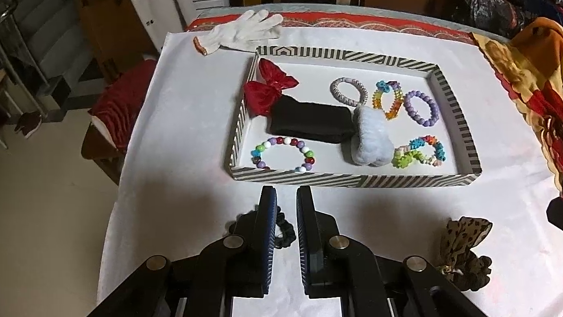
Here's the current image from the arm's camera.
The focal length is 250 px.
The pale fluffy scrunchie at (372,147) and the red bow at (261,95): which is further from the camera?
[1] the red bow
[2] the pale fluffy scrunchie
[1]
would the black pouch at (313,121) be more than 3.7in across
[1] No
[2] Yes
[1]
Calculate the distance from the red bow at (261,95) to the black pouch at (313,121).
[1] 3.1in
[2] 12.0in
[3] 4.9in
[4] 7.7in
[1]
